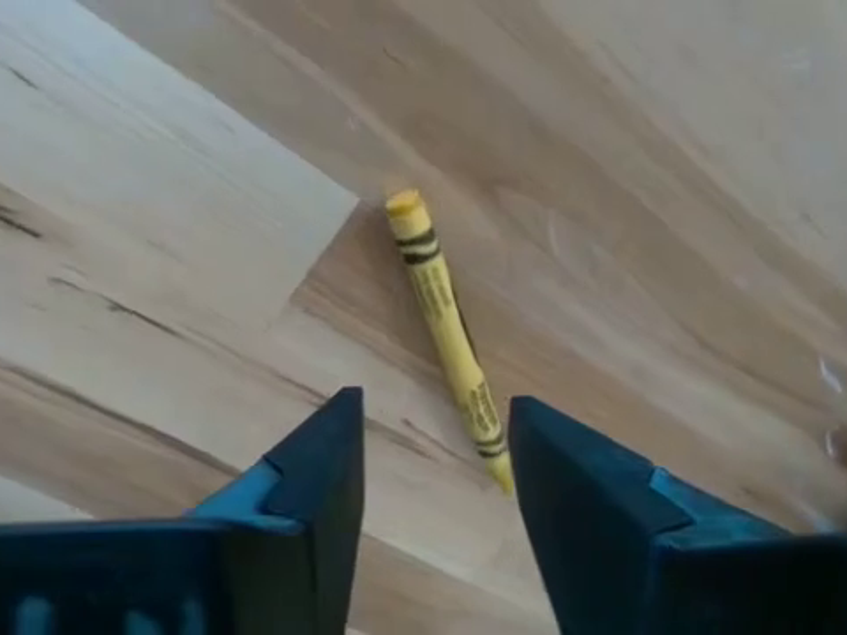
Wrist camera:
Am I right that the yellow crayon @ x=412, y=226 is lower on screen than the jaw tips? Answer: No.
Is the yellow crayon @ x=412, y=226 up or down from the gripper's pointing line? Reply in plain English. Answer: To aim directly at the yellow crayon @ x=412, y=226, the end effector must shift, in its own frame, up.
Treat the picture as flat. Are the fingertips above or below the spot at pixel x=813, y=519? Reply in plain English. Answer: The fingertips appear above the spot at pixel x=813, y=519 in the picture.
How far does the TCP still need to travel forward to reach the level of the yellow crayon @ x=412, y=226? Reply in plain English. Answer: In the gripper's forward direction, the gap from the tips to the yellow crayon @ x=412, y=226 measures 0.031 metres.
